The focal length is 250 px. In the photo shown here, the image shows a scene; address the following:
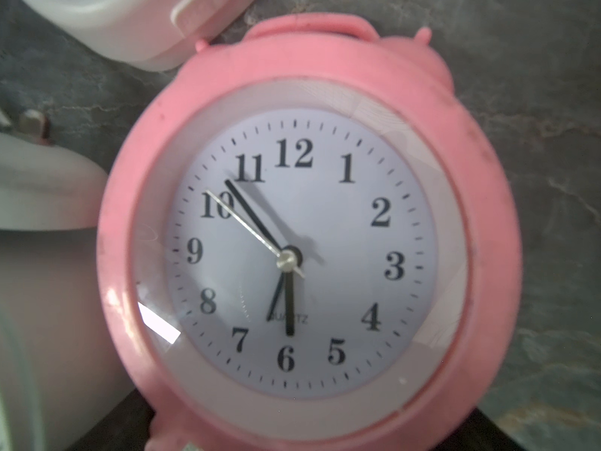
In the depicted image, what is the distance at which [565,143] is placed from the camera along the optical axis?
0.089 m

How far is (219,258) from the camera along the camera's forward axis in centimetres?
7.2

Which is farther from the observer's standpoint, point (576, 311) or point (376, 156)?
point (576, 311)

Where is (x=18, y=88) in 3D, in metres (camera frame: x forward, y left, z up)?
(0.109, 0.127, 0.058)

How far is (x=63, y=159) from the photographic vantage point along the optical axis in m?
0.075

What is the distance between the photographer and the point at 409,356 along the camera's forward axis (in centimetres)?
6.3

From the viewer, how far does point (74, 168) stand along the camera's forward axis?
75 millimetres

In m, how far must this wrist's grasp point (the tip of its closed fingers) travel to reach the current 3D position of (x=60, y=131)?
0.138

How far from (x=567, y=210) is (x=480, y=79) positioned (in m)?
0.052

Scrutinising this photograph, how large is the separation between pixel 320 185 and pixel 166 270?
0.049m

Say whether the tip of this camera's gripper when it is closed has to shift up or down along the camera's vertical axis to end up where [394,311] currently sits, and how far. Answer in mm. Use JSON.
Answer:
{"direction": "up", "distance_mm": 30}

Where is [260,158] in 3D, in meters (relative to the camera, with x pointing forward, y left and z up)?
(0.070, 0.011, 0.018)

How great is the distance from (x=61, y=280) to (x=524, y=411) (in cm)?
16.4

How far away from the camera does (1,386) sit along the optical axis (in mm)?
58

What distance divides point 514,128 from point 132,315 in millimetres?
134

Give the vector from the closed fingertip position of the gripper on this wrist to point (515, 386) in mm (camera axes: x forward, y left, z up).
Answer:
(1, -82, -5)

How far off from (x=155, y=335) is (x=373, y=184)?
7.0 cm

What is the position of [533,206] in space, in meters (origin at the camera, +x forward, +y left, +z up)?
(0.092, -0.083, 0.006)

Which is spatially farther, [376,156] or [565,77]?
[565,77]

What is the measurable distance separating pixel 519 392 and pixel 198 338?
0.382 feet

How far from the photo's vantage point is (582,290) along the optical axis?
0.092 meters

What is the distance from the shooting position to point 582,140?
0.089m

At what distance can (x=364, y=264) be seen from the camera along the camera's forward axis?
68mm

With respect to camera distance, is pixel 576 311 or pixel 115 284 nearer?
pixel 115 284

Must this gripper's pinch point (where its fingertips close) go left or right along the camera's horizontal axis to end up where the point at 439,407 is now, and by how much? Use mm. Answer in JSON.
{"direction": "right", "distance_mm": 34}
